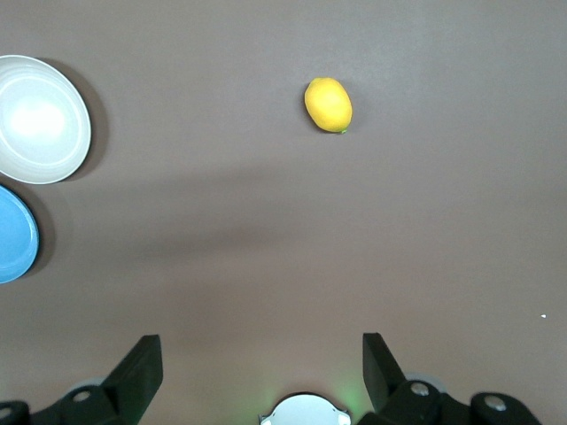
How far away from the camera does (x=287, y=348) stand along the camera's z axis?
0.664 meters

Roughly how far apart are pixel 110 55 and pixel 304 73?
30.7 cm

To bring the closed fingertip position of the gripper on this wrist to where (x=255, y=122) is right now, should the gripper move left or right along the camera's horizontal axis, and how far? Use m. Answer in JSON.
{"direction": "left", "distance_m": 0.038}

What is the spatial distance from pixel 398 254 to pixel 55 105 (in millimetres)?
627

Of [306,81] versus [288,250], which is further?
[288,250]

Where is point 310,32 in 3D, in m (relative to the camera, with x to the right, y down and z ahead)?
(0.038, -0.279, 0.522)

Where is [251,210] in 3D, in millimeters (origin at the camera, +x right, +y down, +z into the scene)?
(-60, -6, 596)

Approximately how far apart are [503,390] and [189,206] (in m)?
0.714

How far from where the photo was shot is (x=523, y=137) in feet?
1.822

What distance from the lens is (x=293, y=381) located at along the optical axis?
0.683 meters

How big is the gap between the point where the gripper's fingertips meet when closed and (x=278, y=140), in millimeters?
440

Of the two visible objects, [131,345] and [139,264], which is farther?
[131,345]

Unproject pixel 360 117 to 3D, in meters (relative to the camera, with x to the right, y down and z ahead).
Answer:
(0.120, -0.156, 0.553)

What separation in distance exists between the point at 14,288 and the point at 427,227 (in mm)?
770

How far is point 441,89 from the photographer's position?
21.23 inches

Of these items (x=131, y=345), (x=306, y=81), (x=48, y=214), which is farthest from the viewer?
(x=131, y=345)

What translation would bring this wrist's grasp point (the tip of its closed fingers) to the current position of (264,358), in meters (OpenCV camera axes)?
(-0.031, 0.223, 0.506)

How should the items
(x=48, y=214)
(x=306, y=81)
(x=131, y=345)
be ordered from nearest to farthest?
(x=306, y=81)
(x=48, y=214)
(x=131, y=345)

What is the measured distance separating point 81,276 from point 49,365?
217mm

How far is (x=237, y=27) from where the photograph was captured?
52.2 cm

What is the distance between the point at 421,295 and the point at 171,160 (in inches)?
19.96

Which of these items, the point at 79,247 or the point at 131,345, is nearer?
the point at 79,247

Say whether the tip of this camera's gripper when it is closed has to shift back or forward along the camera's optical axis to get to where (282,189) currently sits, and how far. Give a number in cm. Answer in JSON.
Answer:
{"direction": "forward", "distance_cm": 42.2}

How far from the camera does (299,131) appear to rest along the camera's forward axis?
0.561 metres

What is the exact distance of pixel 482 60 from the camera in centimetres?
52.7

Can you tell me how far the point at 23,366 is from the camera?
68.7cm

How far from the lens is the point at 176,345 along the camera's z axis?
2.191ft
